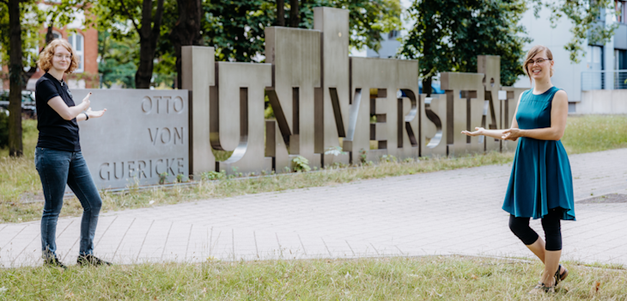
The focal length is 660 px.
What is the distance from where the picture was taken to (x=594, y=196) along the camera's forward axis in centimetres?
963

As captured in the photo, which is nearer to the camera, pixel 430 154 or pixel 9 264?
pixel 9 264

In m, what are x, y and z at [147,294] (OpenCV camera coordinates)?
(-1.17, 1.01, 4.61)

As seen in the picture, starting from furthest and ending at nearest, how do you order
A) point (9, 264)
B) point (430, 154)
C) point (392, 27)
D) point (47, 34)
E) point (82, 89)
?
point (392, 27), point (47, 34), point (430, 154), point (82, 89), point (9, 264)

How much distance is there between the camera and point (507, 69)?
22859 millimetres

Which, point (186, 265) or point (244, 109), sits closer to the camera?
point (186, 265)

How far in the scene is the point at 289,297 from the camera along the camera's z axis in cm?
452

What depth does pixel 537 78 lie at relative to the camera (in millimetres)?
4562

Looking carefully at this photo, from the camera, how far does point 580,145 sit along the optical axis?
19.0 m

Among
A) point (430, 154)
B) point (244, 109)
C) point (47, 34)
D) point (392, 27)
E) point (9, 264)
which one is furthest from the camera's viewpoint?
point (392, 27)

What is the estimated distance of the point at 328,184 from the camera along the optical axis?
11.1 metres

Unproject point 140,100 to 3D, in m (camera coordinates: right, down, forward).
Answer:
(-2.73, -0.79, 10.34)

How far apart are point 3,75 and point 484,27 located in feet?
91.6

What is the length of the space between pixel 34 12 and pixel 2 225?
17.3 meters

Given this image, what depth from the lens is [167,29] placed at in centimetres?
2377

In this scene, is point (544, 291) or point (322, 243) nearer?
point (544, 291)

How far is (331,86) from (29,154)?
778 centimetres

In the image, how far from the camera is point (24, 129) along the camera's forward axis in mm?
22219

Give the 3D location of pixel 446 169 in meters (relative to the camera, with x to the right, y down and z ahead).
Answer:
(2.72, 0.40, 13.43)

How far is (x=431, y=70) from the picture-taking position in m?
23.1

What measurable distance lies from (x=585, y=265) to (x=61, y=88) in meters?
4.48

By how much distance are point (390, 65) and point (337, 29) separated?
5.48ft

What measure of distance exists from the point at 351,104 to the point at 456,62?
404 inches
